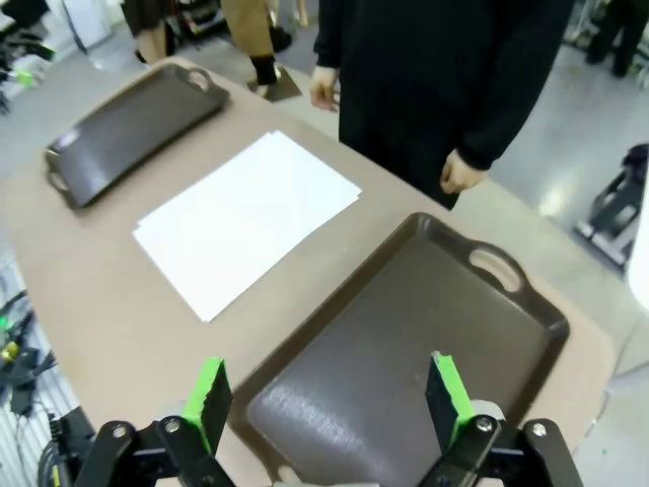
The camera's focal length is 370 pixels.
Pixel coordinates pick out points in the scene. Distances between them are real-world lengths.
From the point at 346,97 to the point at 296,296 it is 0.52m.
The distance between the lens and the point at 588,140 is 1.99m.
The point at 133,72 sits 2.46m from the camera.
